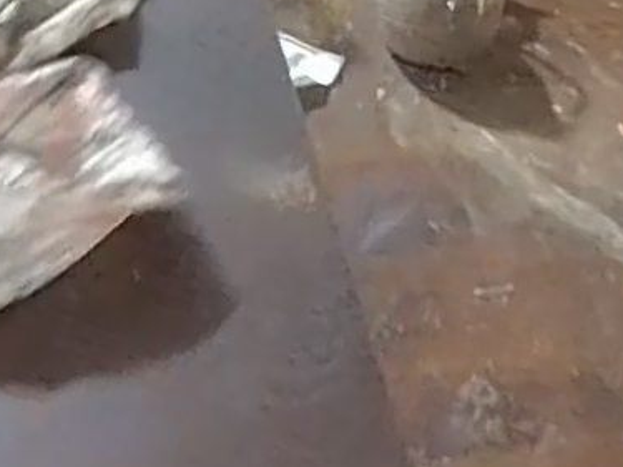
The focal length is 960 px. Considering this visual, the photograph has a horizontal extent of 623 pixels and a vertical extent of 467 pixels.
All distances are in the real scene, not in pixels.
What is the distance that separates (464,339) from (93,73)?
34.5cm

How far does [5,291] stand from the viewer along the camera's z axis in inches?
12.09

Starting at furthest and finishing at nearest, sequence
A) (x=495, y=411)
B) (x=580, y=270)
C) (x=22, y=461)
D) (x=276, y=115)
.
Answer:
(x=580, y=270)
(x=495, y=411)
(x=276, y=115)
(x=22, y=461)

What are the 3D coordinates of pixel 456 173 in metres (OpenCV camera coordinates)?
(0.103, -0.044, 0.698)

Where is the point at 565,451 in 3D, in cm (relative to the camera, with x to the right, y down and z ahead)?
(14.9, 12.7, 59.3)

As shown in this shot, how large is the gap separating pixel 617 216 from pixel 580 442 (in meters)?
0.184

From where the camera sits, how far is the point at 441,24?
70.6 centimetres

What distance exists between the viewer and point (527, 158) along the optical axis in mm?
716

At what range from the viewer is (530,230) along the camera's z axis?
67.9cm

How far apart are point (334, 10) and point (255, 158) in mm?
438

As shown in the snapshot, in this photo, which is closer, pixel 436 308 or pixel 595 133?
pixel 436 308

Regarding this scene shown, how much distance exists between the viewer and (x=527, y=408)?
60.5 cm

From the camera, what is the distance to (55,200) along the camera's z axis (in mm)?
290

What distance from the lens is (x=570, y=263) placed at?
2.182 ft

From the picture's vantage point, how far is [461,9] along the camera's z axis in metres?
0.699

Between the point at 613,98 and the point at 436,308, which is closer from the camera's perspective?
the point at 436,308

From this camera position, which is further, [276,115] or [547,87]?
[547,87]

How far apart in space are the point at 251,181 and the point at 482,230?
13.79 inches

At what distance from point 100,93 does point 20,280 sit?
0.081 m

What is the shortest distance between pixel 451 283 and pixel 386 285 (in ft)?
0.144

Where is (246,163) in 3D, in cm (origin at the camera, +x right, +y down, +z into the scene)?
(-2.4, -2.6, 35.7)

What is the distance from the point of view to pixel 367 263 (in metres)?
0.645

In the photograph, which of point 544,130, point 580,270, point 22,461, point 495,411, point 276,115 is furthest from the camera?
point 544,130
